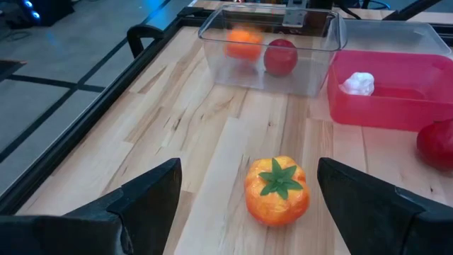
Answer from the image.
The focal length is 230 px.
how far should the hand go to the side and up or down to be in front of the green leaf seen at <266, 176>
=> 1.2 inches right, 2.9 inches down
Estimate depth: the green leaf seen at <266, 176>.
=> About 9.7 inches
Before grasping the red tray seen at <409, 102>, does the gripper need to go left? Answer yes or no.
=> No
Along the direction of approach, how far does the red tray lie ahead of the tips?
=> About 8.4 inches
